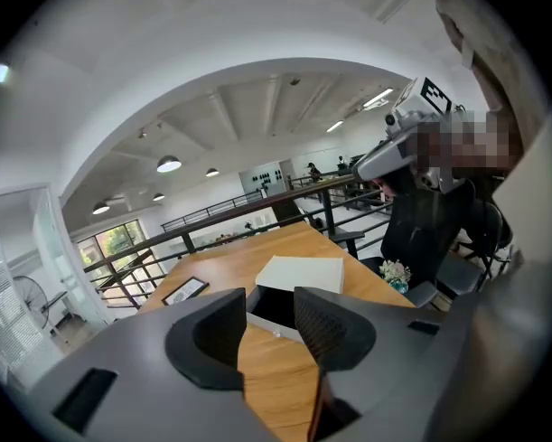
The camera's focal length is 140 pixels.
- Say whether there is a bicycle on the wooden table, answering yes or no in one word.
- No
- depth of the spot at column 201, row 118
[feet]
- 10.1 feet
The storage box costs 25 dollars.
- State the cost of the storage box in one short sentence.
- The storage box costs 25 dollars.
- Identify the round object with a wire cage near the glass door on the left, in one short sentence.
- It is an electric fan.
- What's the z-distance of the box at column 300, row 273 from the camera? [feet]
- 1.3 feet
- Quick sanity check: the spot at column 276, row 306 more than 2 feet out from the camera? (yes/no)
- No
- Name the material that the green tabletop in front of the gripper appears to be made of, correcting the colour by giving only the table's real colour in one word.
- Brown
